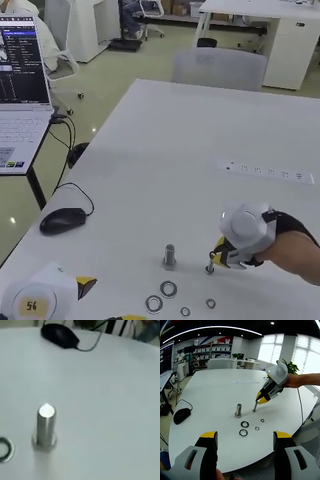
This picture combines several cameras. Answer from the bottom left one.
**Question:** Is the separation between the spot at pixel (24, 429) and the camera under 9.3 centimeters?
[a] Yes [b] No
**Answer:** b

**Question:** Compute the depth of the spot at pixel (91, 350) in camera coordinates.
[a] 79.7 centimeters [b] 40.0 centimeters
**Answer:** b

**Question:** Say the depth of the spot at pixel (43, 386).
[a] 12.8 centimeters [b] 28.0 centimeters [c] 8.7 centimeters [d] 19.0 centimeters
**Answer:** b

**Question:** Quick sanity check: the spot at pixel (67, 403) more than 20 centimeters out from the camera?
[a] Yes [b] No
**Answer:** a

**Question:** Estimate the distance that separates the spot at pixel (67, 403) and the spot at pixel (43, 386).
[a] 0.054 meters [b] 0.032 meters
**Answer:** a

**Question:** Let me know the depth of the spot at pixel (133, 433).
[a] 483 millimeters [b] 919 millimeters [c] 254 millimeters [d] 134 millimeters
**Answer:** c

